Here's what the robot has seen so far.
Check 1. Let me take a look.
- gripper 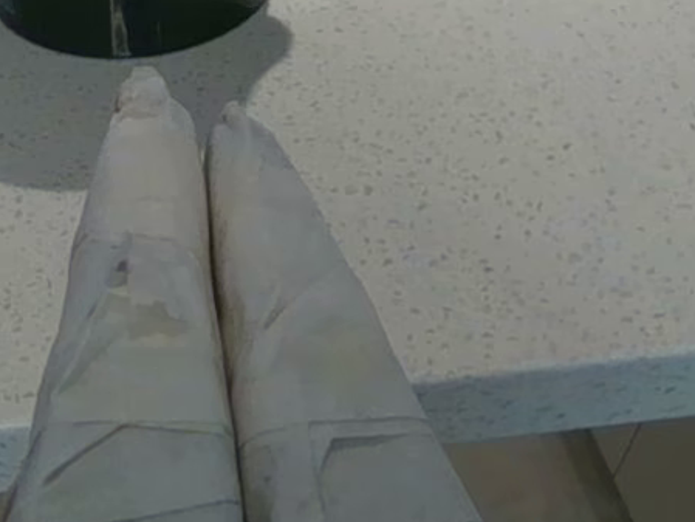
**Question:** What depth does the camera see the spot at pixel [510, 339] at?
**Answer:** Roughly 35.1 cm.

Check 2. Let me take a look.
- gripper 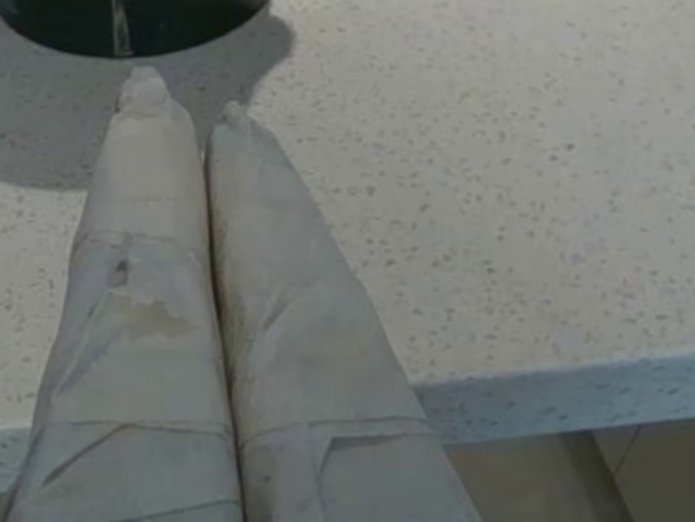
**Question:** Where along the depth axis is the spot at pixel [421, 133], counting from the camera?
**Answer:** Approximately 41.3 cm.

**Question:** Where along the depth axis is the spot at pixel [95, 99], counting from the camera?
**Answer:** Close to 40.9 cm.

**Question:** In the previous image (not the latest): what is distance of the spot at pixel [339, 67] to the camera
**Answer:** Its depth is about 44.0 cm.

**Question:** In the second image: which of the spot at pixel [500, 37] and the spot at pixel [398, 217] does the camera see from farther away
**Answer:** The spot at pixel [500, 37] is the more distant one.

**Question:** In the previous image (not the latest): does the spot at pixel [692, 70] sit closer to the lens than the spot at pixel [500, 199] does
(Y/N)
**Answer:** N

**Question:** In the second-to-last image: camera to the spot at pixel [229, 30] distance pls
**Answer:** 44.8 cm, roughly.

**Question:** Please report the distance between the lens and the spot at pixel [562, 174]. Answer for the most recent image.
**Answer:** I'd estimate 40.5 cm.

